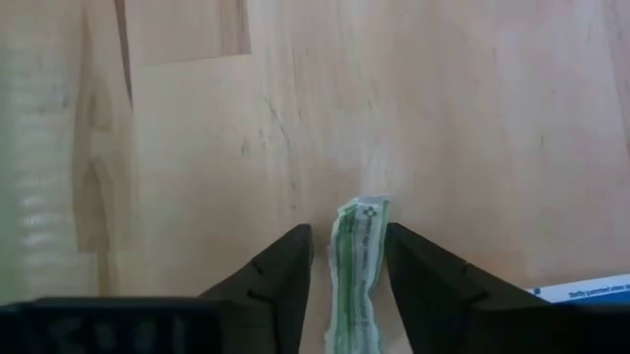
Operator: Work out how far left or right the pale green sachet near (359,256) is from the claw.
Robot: 0.4 cm right.
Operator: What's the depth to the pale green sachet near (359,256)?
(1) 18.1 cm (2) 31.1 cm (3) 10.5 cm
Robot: 3
